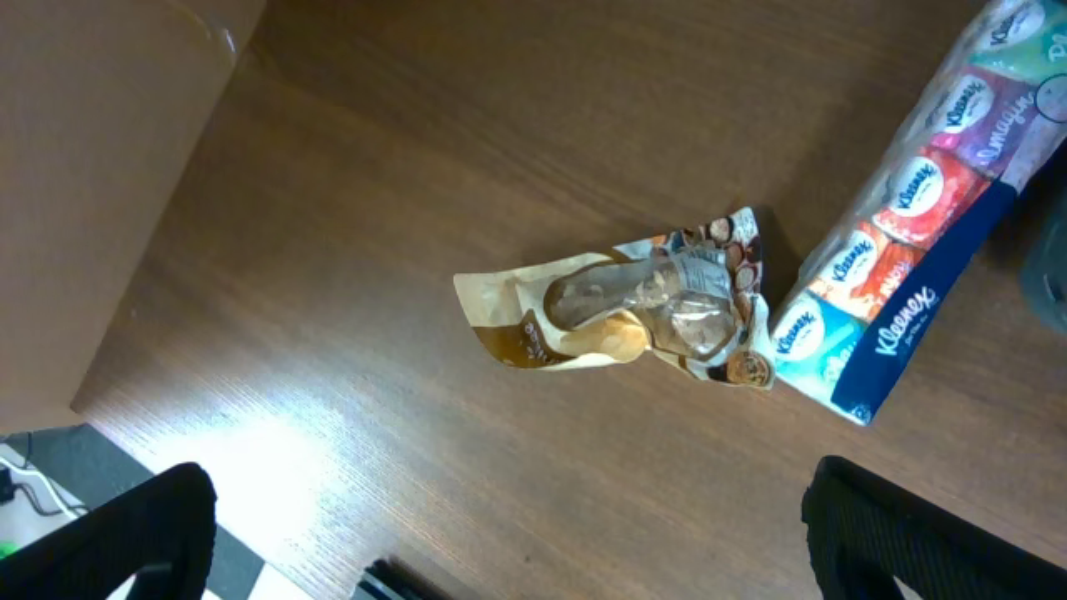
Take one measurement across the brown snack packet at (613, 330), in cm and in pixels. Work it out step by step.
True span ≈ 18.0 cm
Endpoints: (495, 358), (760, 297)
Span in the image = √((760 - 495)² + (358 - 297)²) = 272 px
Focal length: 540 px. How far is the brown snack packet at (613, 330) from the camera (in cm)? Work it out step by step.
Distance = focal length · true span / span in the image = 540 · 18.0 / 272 = 35.7 cm
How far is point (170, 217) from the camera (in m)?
0.53
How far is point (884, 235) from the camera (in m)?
0.32
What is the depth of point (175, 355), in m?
0.51
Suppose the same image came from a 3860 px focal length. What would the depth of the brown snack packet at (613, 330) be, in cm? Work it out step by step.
Distance = focal length · true span / span in the image = 3860 · 18.0 / 272 = 255.4 cm
